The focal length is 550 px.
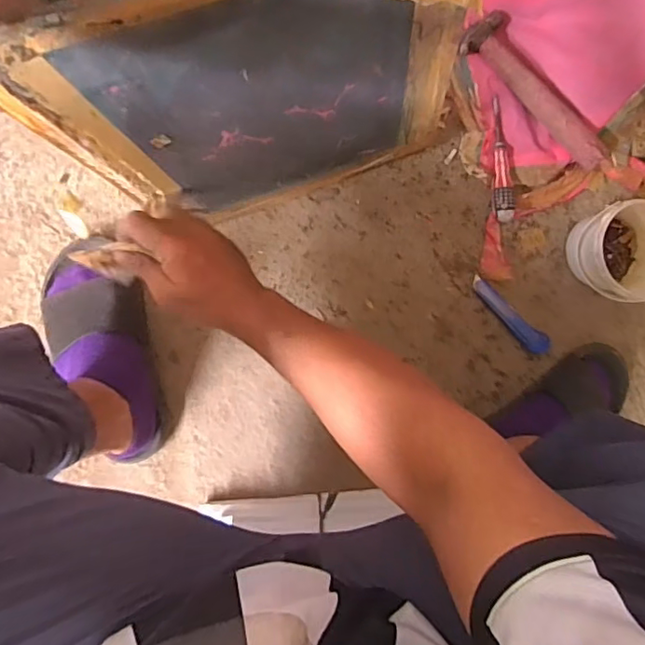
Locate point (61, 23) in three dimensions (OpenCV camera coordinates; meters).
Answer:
(-0.148, -0.175, 0.323)

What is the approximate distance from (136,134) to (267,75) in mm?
123

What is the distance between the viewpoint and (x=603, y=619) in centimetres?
27.9

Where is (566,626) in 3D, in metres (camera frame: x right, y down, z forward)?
(0.125, 0.150, 0.284)

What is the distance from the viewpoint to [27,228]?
2.449 feet

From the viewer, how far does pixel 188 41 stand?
14.51 inches

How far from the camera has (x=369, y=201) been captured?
2.416 feet

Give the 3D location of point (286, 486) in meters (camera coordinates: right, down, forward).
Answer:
(-0.036, 0.203, 0.765)

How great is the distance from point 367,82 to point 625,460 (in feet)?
1.32

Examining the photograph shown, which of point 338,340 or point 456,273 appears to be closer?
point 338,340

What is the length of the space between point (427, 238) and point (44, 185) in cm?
50.0

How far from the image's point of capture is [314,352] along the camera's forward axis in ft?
1.52

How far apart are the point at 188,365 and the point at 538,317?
0.49 m

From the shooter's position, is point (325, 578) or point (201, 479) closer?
point (325, 578)

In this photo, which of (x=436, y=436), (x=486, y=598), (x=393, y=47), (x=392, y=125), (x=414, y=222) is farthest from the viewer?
(x=414, y=222)

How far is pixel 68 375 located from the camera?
0.67 meters

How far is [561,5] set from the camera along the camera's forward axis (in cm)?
64.5

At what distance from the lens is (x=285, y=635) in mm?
345

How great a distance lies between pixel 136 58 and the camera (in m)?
0.37

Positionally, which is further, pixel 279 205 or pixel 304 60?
pixel 279 205

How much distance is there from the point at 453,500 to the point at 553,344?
48.8 cm

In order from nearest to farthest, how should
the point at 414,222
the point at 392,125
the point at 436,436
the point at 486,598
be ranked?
the point at 486,598 < the point at 436,436 < the point at 392,125 < the point at 414,222

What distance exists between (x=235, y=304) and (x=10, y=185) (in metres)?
0.43
